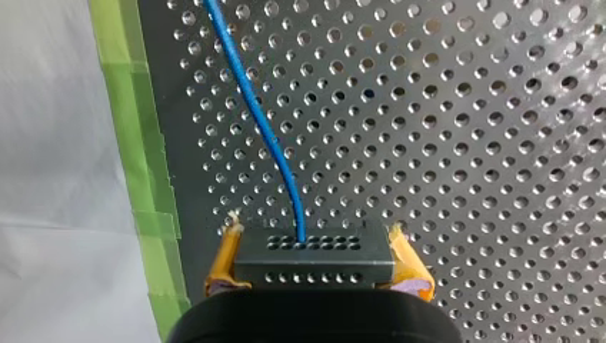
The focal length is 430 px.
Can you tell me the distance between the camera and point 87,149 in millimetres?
369

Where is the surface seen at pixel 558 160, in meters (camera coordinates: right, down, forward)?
(0.164, -0.015, 0.281)

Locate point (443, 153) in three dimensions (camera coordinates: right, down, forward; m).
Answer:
(0.095, -0.021, 0.296)

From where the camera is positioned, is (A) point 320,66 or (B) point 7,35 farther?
(B) point 7,35

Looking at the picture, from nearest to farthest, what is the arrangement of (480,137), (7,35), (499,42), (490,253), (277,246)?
(277,246), (499,42), (480,137), (490,253), (7,35)

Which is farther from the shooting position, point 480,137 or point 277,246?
point 480,137

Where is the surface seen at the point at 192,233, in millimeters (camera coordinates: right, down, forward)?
(-98, 44, 375)

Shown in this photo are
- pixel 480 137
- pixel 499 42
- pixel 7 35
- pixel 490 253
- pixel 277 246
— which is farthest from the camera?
pixel 7 35

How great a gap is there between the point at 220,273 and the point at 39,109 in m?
0.34

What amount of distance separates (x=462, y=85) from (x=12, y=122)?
1.232 feet

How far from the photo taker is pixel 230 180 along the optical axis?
34.4 cm

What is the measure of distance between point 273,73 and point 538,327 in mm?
279

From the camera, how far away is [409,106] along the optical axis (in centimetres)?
28.8

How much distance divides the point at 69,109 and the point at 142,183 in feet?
0.28

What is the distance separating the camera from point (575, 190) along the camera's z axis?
0.29m

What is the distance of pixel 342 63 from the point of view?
28.7cm

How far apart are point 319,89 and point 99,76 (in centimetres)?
17.4

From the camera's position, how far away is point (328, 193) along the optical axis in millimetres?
328

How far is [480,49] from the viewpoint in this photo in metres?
0.26

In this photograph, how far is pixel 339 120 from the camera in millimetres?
306

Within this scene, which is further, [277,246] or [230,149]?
[230,149]

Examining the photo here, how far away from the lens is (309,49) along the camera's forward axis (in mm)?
287

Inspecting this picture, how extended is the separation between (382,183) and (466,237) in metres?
0.07
